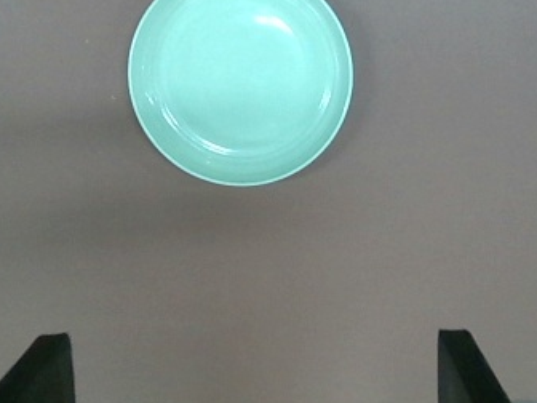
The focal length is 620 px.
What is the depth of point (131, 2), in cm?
56.0
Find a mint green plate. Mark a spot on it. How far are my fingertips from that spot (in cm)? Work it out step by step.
Where the fingertips would meet: pixel (255, 343), depth ≈ 16.4 cm
Mint green plate: pixel (240, 63), depth ≈ 56.5 cm
Ahead = object depth - fingertip depth = 56.5 - 16.4 = 40.1 cm
Right of the fingertips ≈ -4.0 cm
Down from the fingertips ≈ -10.9 cm
Total distance = √(ahead² + right² + down²) = √(40.1² + (-4.0)² + (-10.9)²) = 41.7 cm
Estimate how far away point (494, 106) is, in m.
0.569
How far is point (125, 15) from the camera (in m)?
0.562
